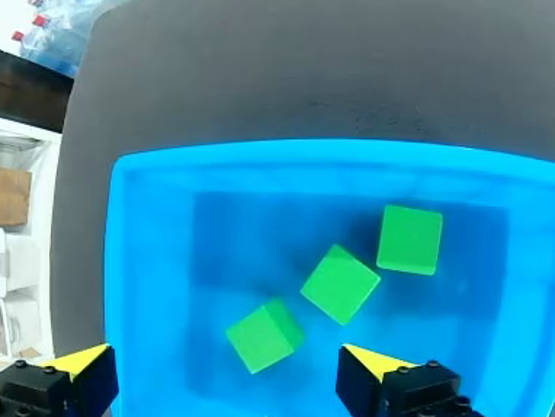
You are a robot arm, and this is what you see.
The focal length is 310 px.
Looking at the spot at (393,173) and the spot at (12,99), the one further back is the spot at (12,99).
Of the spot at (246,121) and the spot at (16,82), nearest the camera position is the spot at (246,121).
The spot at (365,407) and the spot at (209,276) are 141 millimeters apart.
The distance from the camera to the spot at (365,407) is 80 millimeters.
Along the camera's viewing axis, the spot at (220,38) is 227 millimeters out.
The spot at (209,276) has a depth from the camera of 198 millimeters.
